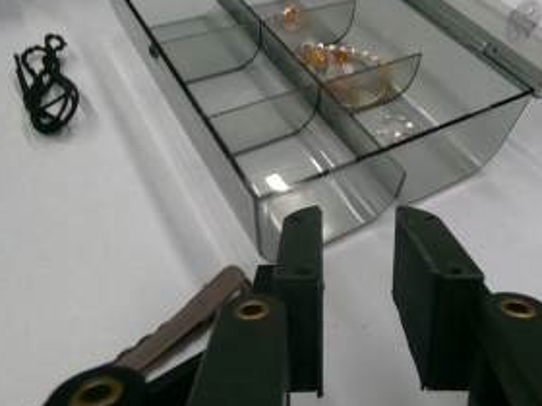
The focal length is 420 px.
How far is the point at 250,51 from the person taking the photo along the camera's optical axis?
0.229m

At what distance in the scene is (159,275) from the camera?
157mm

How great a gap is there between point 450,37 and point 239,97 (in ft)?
0.344

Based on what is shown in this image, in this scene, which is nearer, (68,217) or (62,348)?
(62,348)

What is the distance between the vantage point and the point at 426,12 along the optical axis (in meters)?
0.190

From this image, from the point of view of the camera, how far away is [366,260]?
0.160 m

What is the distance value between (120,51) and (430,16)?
0.165 metres

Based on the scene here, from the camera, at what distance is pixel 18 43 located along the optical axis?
247mm

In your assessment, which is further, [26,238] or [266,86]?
[266,86]

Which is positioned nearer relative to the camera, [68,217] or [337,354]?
[337,354]

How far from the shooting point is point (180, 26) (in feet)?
0.850

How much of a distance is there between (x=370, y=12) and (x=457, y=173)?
0.109 metres

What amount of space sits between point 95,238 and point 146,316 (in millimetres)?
40

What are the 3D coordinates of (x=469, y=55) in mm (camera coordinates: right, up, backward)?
(87, 65, -176)

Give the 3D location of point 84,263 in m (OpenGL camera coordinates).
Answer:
(-0.067, -0.022, -0.161)

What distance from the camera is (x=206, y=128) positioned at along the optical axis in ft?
0.462

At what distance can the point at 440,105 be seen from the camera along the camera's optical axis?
203 millimetres

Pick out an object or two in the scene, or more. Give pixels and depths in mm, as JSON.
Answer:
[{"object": "stick", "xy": [182, 319], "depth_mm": 142}]
